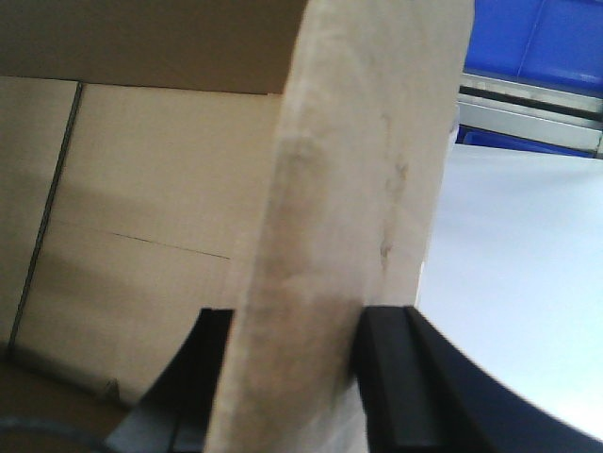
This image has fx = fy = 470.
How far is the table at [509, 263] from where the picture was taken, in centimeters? The table at [509, 263] sits about 59 cm away.
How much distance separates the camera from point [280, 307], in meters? Around 0.07 m.
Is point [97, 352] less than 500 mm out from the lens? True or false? true
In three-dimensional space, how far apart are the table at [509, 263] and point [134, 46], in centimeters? They're about 50 cm apart.
